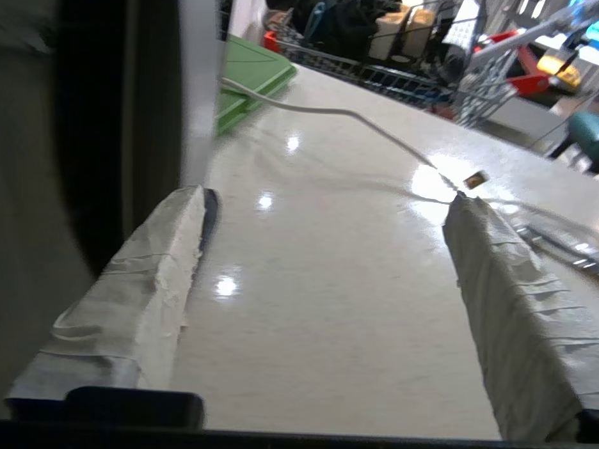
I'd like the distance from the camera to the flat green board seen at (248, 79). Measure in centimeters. 58.5
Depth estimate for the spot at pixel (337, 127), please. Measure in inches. 23.7
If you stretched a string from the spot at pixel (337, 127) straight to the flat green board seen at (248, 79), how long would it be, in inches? 5.7
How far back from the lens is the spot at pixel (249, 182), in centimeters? 46.5
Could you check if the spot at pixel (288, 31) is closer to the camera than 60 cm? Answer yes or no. no
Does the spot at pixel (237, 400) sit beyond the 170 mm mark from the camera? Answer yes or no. yes
